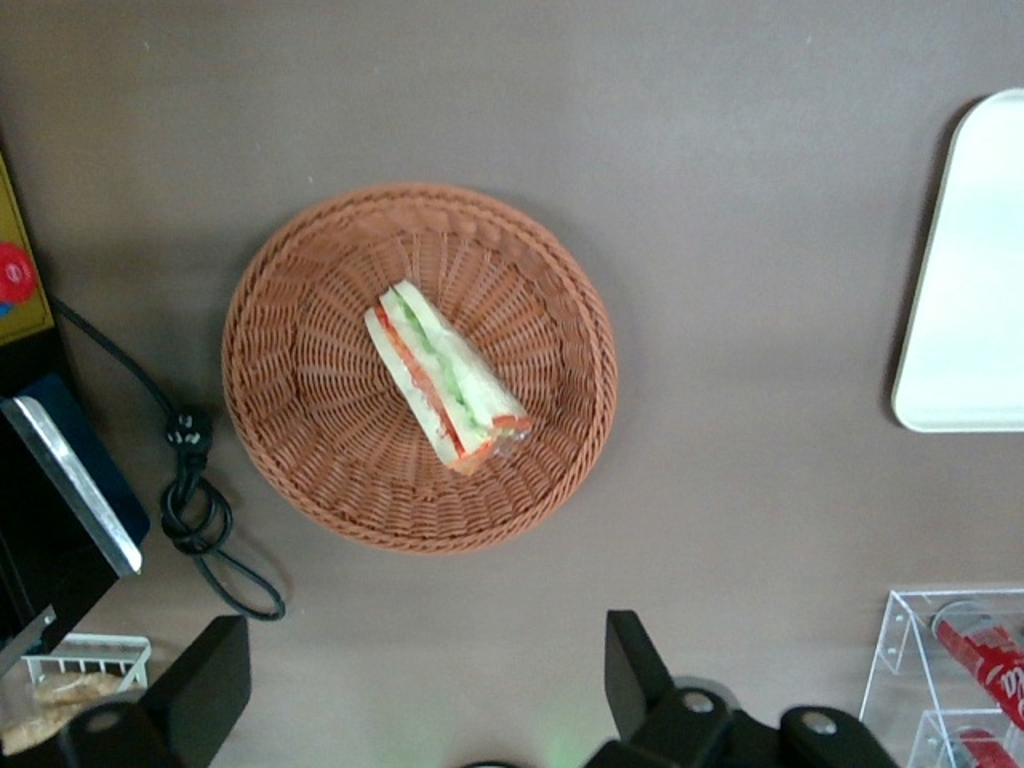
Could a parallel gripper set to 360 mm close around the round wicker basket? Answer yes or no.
yes
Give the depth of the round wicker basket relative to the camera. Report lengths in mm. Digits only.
514
